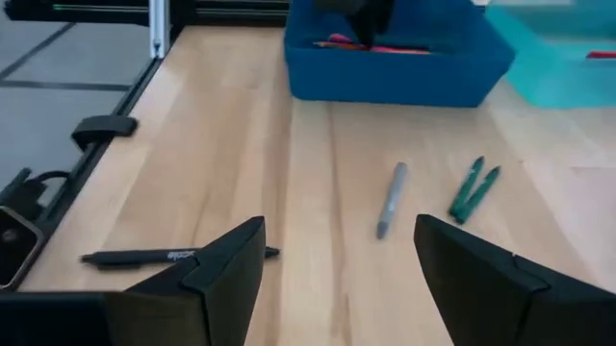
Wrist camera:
Input: do i go right to grab the grey pen at 389,200?
A) Yes B) No
Output: A)
Input: What's the end-effector-frame vertical offset between the gripper's line and the black pen at 165,257?
A) 81 mm down B) 81 mm up
Output: A)
Input: How far must I translate sideways so my jaws align with the black pen at 165,257?
A) 117 mm to the right B) 117 mm to the left
Output: B)
Input: Can you tell how far the black pen at 165,257 is from the camera?
A) 229 mm B) 129 mm
Output: A)
